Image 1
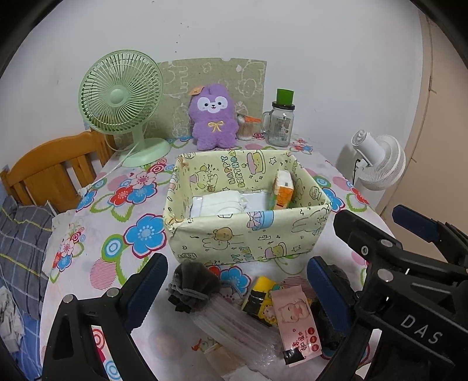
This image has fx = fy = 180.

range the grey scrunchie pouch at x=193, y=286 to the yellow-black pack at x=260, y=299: 77 mm
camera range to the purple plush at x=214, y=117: 469 mm
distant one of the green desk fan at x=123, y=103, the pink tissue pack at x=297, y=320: the green desk fan
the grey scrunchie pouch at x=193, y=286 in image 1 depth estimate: 181 mm
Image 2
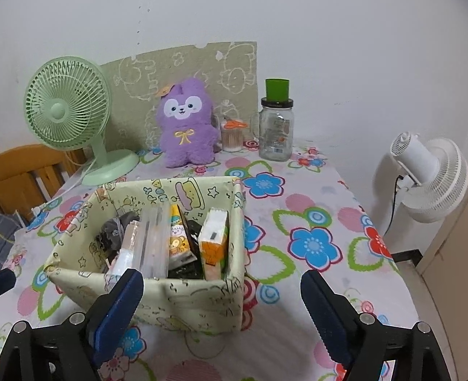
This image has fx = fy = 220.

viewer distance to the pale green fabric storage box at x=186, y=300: 153 mm
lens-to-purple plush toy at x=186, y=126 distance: 480 mm
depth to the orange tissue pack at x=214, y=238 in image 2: 210 mm
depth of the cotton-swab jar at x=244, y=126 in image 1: 543 mm
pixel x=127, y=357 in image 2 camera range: 168 mm
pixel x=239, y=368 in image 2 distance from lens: 166 mm
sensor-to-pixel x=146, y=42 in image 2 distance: 459 mm
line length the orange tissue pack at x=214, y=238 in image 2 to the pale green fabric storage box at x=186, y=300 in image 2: 70 mm
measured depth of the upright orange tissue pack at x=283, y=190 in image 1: 251 mm
